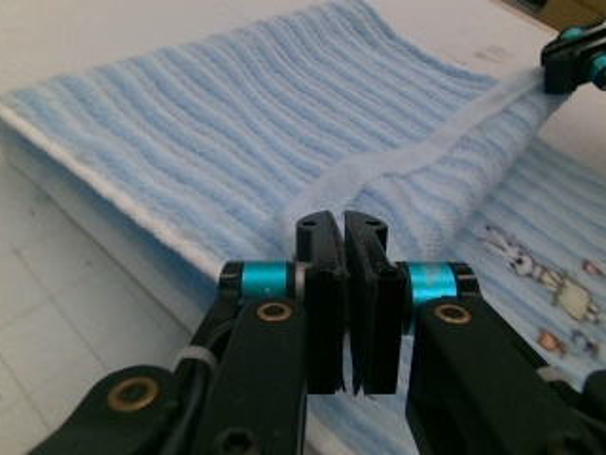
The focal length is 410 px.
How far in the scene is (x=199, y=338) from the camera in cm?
7.2

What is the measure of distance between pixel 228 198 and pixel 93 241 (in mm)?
52

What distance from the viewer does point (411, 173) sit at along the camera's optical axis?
197mm

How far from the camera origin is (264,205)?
0.17 meters

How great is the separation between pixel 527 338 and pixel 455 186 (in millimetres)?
73

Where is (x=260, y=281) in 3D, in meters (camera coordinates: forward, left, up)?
(0.084, 0.009, -0.011)

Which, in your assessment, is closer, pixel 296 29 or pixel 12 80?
pixel 12 80

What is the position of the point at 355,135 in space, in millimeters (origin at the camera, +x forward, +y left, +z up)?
(218, -27, 49)

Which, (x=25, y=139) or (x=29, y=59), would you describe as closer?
(x=25, y=139)

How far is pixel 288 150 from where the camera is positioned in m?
0.20

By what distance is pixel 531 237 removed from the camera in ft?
0.70

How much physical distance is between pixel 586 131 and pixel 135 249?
0.34 meters

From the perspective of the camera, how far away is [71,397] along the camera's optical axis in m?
0.12

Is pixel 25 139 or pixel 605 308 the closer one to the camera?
pixel 25 139

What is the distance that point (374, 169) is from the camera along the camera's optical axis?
19.3 centimetres

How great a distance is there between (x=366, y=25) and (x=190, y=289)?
247 millimetres

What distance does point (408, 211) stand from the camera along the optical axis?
0.18m
